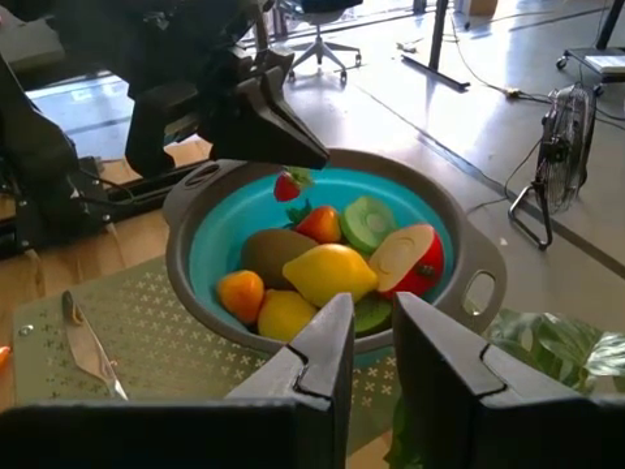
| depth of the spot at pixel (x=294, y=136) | 0.296 metres. |
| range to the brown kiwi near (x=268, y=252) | 0.313 metres. |
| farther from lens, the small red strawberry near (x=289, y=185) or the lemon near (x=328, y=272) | The small red strawberry. |
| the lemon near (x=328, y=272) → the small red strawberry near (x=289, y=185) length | 0.098 metres. |
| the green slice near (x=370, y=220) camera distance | 0.326 metres. |
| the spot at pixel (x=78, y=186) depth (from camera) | 0.665 metres. |
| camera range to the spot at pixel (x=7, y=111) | 0.525 metres. |
